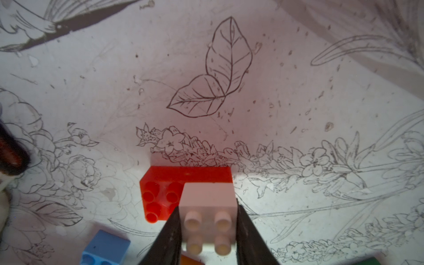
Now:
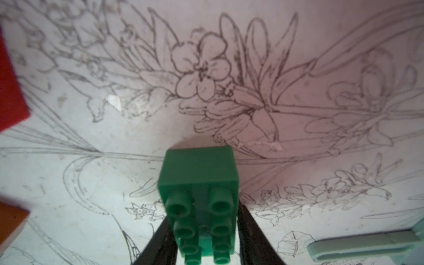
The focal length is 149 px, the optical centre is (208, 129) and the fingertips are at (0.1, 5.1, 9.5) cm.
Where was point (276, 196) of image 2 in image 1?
[378, 227]
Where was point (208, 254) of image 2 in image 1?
out of view
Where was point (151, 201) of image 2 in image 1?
[284, 245]
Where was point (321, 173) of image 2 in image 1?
[408, 202]
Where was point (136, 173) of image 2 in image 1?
[276, 225]
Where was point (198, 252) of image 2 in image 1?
out of view
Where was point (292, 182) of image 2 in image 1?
[387, 214]
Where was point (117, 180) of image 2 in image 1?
[264, 232]
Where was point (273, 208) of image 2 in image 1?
[379, 238]
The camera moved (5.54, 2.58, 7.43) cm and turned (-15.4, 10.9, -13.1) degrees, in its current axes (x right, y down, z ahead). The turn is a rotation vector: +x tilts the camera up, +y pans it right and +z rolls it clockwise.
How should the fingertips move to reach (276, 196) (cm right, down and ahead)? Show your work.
In image 1: (378, 227)
Lens distortion: small, but non-square pixels can throw off triangulation
Depth: about 9.3 cm
Right of the camera: about 4.3 cm
Down from the camera: about 3.9 cm
From the fingertips = (right, down, depth) - fingertips = (4.3, 3.9, 9.3) - (0.1, 5.1, 9.5) = (4.2, -1.2, -0.2) cm
Is that point where the fingertips would close? maybe
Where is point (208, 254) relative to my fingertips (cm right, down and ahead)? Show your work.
In image 1: out of view, so can't triangulate
Depth: about 9.1 cm
Right of the camera: about 0.0 cm
Down from the camera: about 7.1 cm
From the fingertips = (right, down, depth) - fingertips = (0.0, 7.1, 9.1) - (0.1, 5.1, 9.5) = (-0.1, 2.0, -0.4) cm
Is that point where the fingertips would close? maybe
